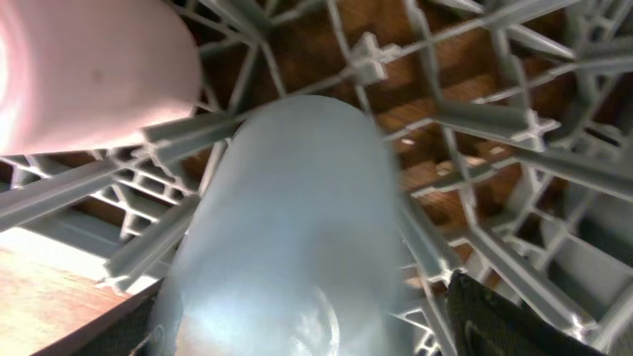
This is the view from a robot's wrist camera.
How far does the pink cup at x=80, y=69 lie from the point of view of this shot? About 0.094 m
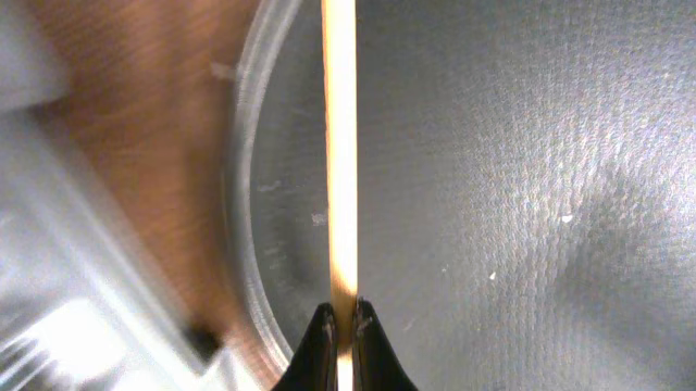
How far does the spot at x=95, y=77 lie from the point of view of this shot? About 0.159 m
